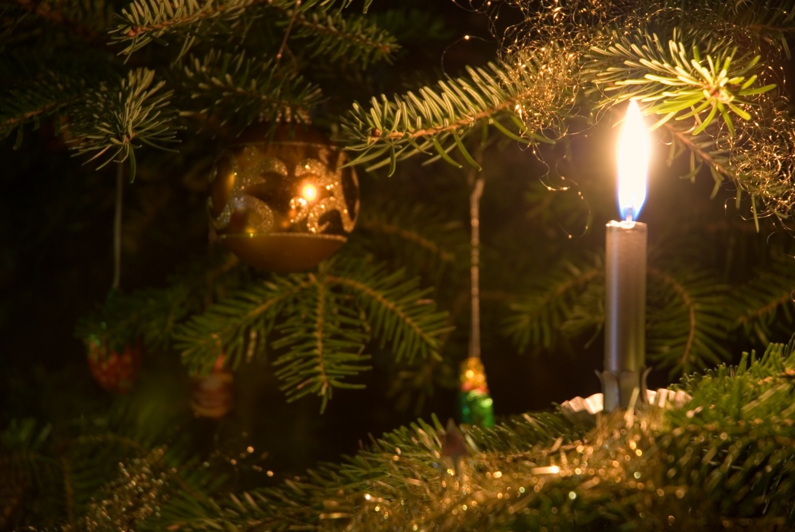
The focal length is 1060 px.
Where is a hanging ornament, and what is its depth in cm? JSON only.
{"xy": [282, 199], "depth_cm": 39.1}
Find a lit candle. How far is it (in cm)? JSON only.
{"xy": [627, 273], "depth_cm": 31.7}
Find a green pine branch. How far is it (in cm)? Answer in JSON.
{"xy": [317, 324], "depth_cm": 42.8}
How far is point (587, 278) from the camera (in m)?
0.476
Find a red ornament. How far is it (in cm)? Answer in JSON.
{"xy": [213, 392], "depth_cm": 49.8}
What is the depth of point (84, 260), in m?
0.554
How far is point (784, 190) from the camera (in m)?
0.347
